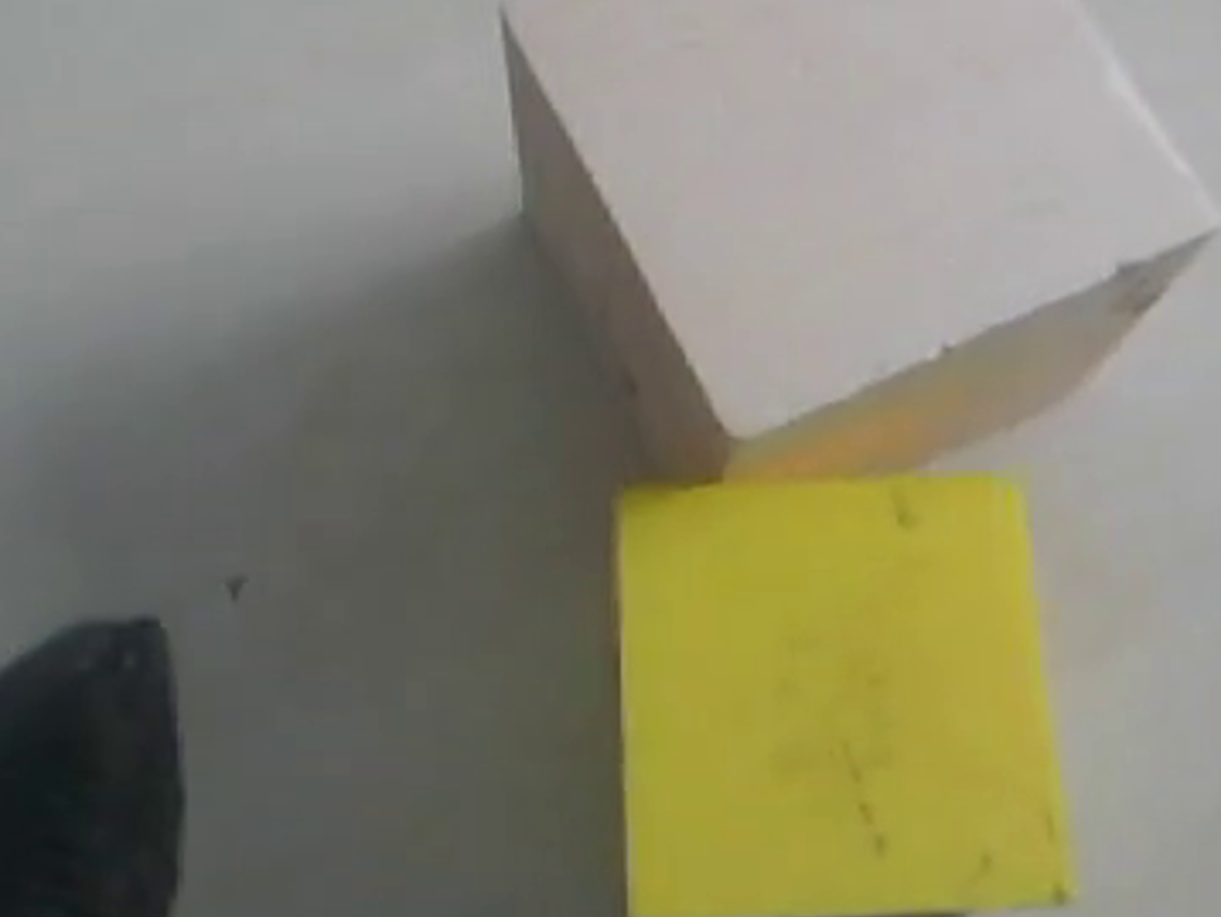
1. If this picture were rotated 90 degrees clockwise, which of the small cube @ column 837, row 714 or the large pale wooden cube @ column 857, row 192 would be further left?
the small cube
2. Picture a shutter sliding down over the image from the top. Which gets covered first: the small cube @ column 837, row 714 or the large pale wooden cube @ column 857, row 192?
the large pale wooden cube
